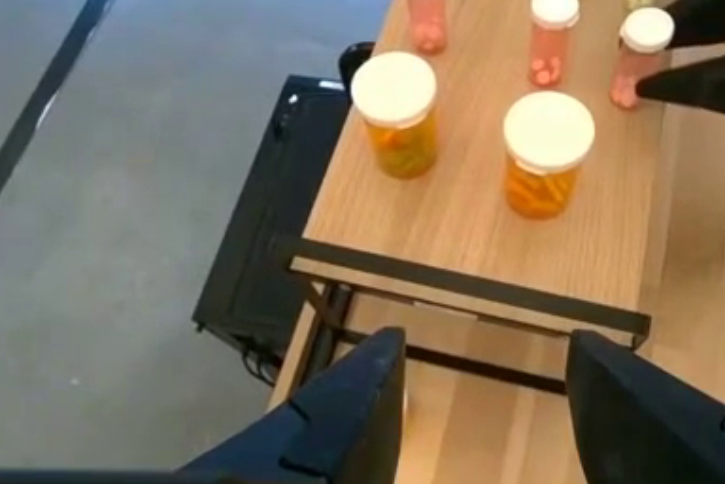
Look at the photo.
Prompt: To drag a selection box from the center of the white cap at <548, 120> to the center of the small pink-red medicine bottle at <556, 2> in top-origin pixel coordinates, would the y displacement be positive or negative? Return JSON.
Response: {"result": "negative"}

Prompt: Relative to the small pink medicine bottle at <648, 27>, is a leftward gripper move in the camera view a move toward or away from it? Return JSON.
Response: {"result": "away from"}

